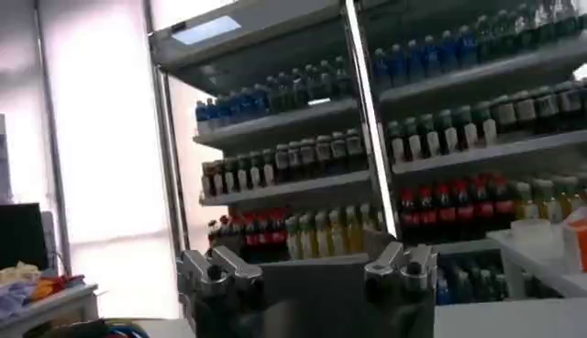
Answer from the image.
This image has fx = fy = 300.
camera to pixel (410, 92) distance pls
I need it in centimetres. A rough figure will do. 132
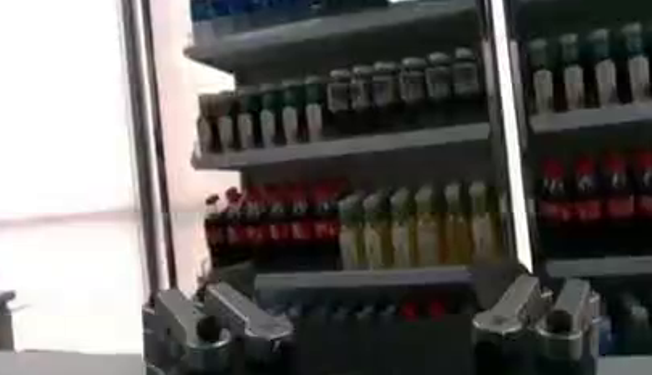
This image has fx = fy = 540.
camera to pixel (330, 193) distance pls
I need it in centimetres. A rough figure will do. 154
